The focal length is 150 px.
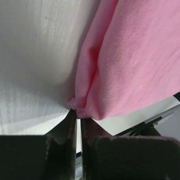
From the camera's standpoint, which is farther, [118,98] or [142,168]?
[118,98]

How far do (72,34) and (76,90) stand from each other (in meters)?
0.045

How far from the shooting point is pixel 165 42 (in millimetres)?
105

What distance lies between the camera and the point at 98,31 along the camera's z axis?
85mm

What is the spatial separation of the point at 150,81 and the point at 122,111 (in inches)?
1.37

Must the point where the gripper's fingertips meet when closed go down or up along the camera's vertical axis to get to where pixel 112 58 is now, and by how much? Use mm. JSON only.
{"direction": "up", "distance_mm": 38}

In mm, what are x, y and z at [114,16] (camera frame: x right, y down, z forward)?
(13, -38, 78)

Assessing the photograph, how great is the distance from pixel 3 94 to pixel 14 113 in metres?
0.024

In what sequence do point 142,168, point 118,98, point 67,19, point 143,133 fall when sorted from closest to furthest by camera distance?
point 142,168
point 67,19
point 118,98
point 143,133

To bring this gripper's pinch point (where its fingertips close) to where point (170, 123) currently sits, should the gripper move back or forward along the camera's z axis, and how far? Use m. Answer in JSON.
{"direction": "forward", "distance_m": 0.667}

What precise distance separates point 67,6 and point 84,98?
0.217 ft

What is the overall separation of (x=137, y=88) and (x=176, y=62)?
46mm

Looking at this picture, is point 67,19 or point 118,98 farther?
point 118,98

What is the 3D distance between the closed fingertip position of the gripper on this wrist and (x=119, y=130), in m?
0.273

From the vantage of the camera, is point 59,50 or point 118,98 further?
point 118,98

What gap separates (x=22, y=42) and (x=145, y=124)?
0.535 metres

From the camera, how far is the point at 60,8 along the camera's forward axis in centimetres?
6.6

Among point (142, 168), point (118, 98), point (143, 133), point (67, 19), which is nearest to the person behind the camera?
point (142, 168)

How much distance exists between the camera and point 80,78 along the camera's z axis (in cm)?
10.6

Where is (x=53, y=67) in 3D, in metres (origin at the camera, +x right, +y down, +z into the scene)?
(-0.023, -0.014, 0.090)

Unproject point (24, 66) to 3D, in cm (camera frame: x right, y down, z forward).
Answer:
(-3.6, -1.3, 7.8)

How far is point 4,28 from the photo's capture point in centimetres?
5.9

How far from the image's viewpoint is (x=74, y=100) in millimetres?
127

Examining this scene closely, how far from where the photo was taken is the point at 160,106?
46.7cm

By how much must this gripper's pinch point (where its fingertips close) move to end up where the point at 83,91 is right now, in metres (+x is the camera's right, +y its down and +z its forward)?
(0.007, -0.019, -0.037)

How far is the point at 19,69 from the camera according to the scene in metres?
0.078

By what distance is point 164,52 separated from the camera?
0.371 feet
